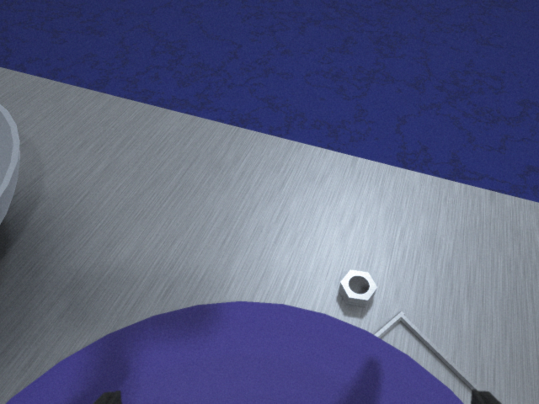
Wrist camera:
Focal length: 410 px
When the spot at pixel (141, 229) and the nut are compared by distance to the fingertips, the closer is the nut.
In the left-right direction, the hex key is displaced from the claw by 2.5 inches right.
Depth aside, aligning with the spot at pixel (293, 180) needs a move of 0.0 inches left and 1.4 inches up.
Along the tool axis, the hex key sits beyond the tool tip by 3.0 inches.
